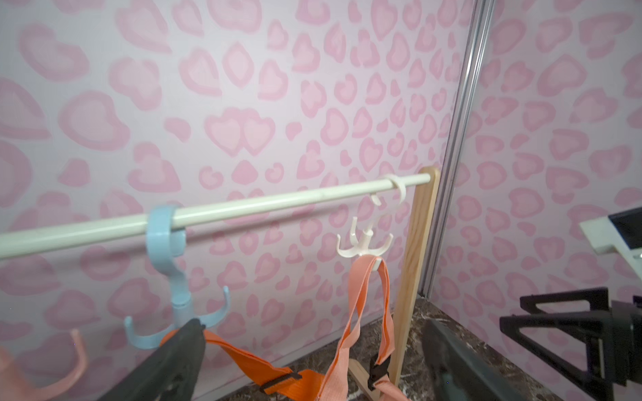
**Less than 11 inches from the camera: is that where the spot at [507, 175] is?**
no

**Distance of the spot at [277, 114] relative to the spot at [106, 20]? Give it in inches. Leave out the unit.**
9.7

**Which of the spot at [106, 20] and the spot at [200, 219] is the camera farther from?**
spot at [106, 20]

**What distance separates the spot at [277, 114] from the camera? Give it in inches. Leave out the unit.**
16.6

